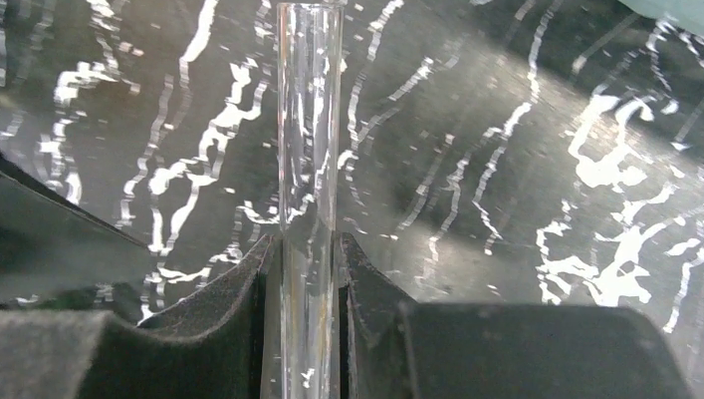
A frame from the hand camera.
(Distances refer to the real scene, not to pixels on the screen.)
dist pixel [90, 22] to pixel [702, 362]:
39.4cm
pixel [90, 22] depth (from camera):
28.4cm
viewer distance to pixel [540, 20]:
19.3cm
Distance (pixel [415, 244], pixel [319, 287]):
8.7cm
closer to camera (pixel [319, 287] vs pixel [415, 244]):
Pixel [319, 287]
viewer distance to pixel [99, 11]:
28.0cm
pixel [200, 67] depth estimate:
25.8cm
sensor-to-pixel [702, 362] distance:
19.4cm
